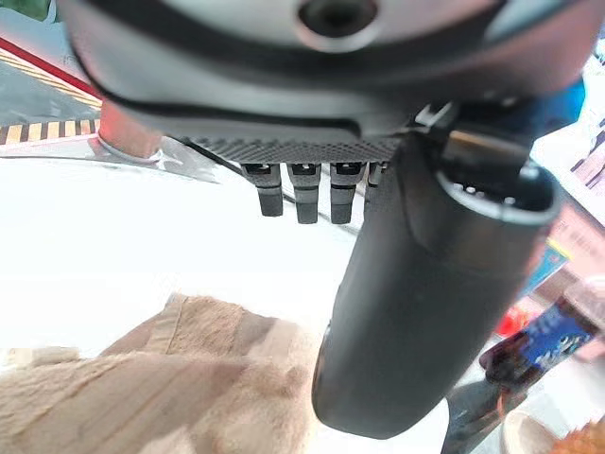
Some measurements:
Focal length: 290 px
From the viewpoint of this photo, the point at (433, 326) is 66 mm away.
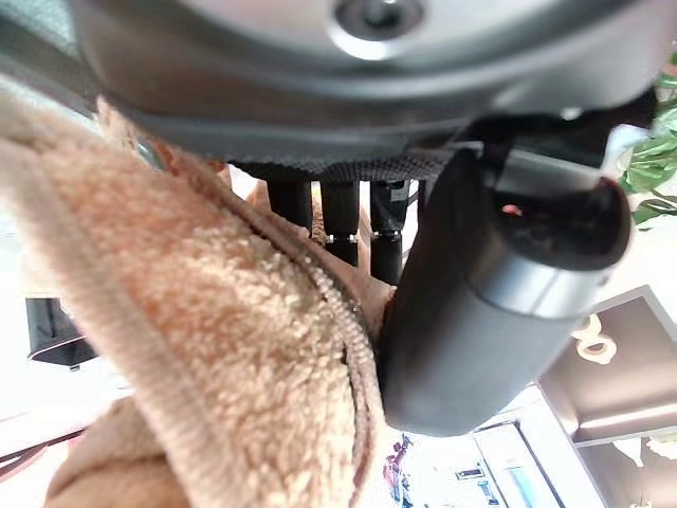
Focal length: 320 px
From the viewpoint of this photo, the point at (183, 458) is 61 mm away.
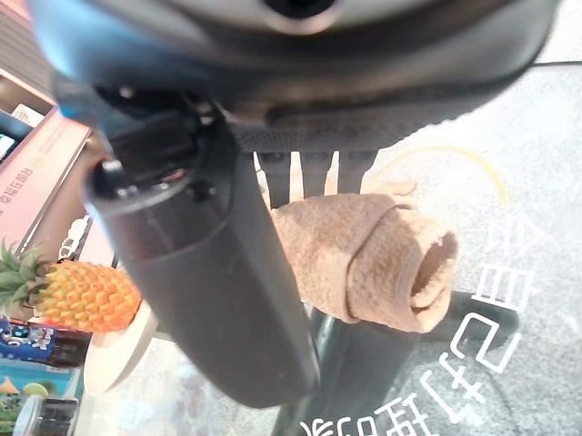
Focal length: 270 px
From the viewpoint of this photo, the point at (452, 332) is 152 mm away.
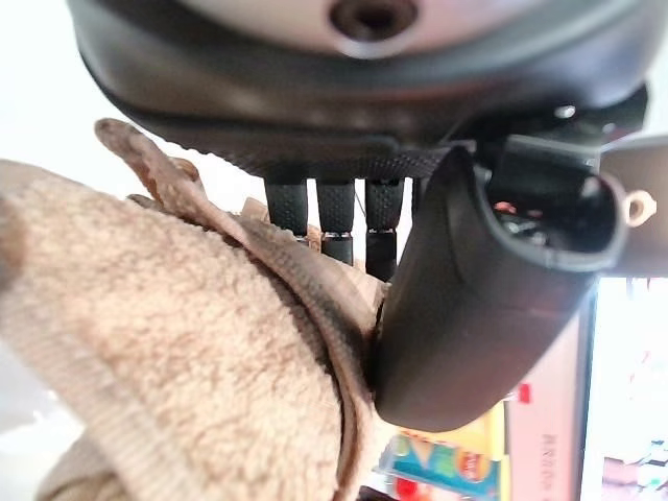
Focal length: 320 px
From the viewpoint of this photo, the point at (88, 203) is 63 mm away.
